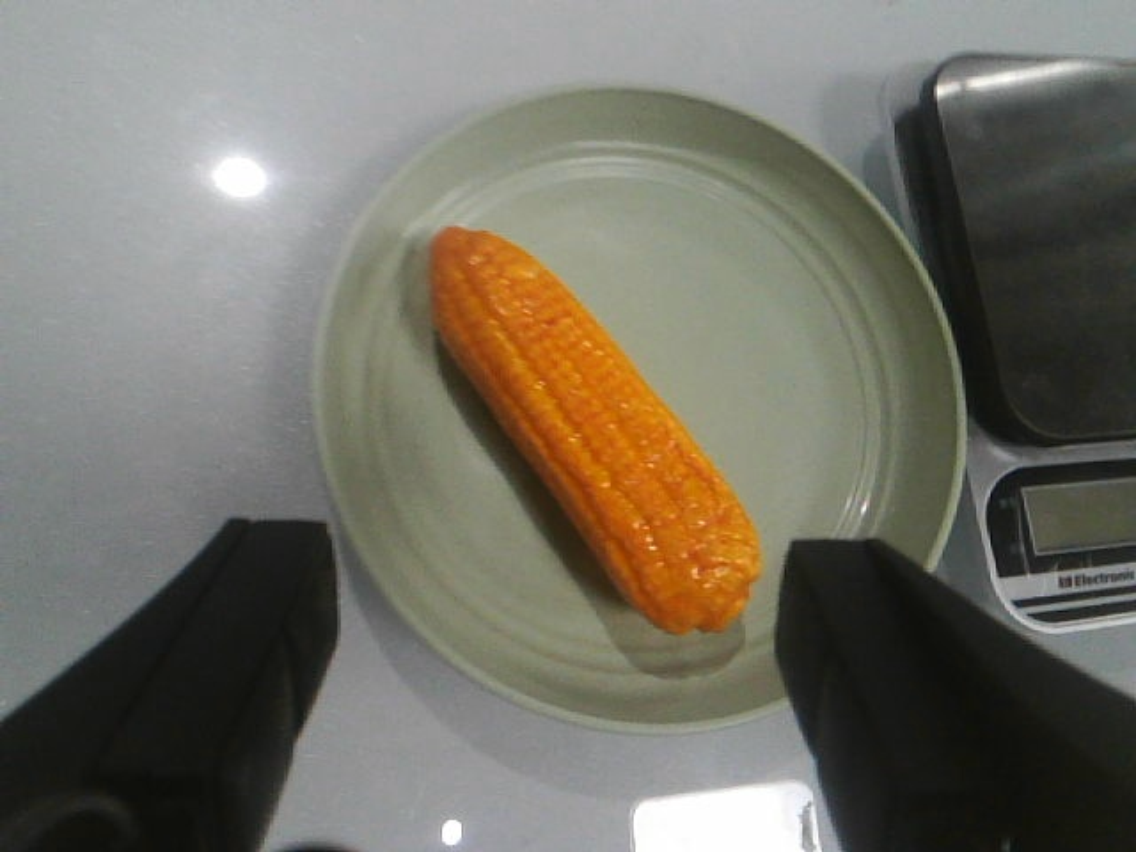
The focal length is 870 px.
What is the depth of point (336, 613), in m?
0.108
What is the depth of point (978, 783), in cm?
7.2
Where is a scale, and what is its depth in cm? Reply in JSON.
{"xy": [1012, 146], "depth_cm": 29.5}
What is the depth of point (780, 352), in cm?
29.2
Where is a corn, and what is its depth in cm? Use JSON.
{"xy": [661, 519], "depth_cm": 22.8}
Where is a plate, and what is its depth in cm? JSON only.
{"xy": [767, 297], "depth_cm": 29.6}
